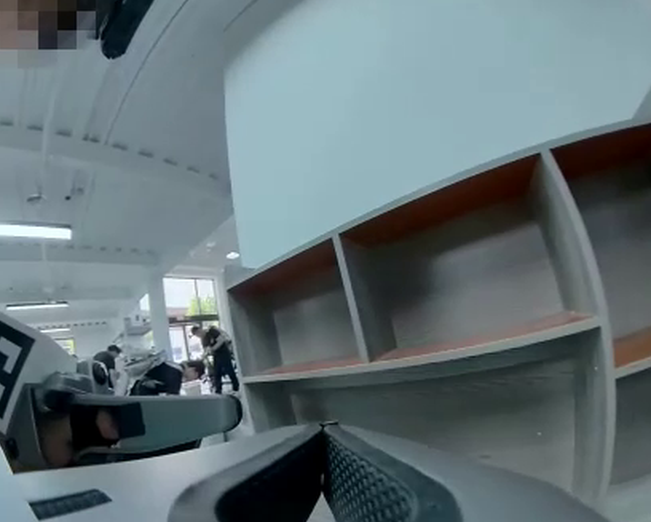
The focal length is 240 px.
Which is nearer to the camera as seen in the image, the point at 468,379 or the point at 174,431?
the point at 174,431

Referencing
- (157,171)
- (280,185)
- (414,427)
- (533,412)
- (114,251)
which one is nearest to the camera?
(533,412)

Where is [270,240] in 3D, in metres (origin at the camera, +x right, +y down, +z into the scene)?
(-0.149, -0.058, 0.652)

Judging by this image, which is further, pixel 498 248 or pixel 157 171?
pixel 157 171

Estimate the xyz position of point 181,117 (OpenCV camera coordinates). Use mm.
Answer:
(-1096, -1144, 1619)

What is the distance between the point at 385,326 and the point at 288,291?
10.86 inches

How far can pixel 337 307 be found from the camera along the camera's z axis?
0.514 meters

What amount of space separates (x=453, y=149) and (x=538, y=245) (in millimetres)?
229

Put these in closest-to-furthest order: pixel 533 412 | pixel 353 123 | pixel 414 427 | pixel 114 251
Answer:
pixel 533 412, pixel 414 427, pixel 353 123, pixel 114 251

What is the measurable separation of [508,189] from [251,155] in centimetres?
71.1

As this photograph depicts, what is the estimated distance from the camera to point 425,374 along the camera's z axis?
0.378m

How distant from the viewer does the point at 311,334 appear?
1.771 feet

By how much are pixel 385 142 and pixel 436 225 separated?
0.217m

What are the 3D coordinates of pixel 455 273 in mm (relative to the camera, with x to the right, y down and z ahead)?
(226, 17, 390)

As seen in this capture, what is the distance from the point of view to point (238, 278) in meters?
0.515

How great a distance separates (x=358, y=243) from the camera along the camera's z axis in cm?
42.4

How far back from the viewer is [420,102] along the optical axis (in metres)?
0.462

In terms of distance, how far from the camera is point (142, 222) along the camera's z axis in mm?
2552

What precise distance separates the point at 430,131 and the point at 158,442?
0.589 metres

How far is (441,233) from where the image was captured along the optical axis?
0.413m

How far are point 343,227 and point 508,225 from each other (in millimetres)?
276

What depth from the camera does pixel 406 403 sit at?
0.399 meters

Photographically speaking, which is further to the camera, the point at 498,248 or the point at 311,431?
the point at 498,248
